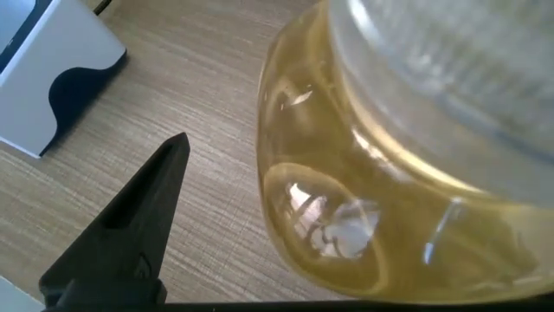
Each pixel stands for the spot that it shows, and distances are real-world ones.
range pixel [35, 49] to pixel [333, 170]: 20.0 cm
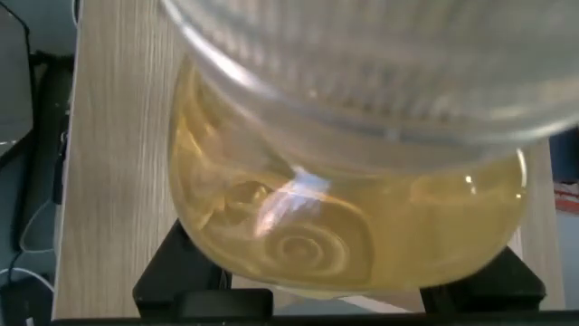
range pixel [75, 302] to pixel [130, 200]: 10.0 cm
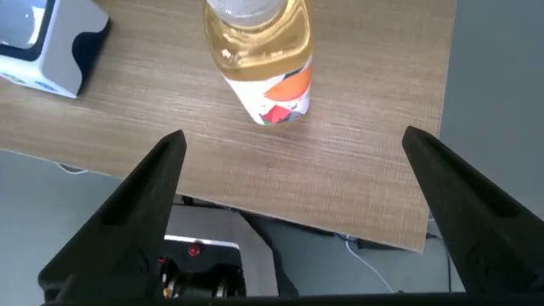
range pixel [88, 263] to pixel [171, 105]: 26.0 cm
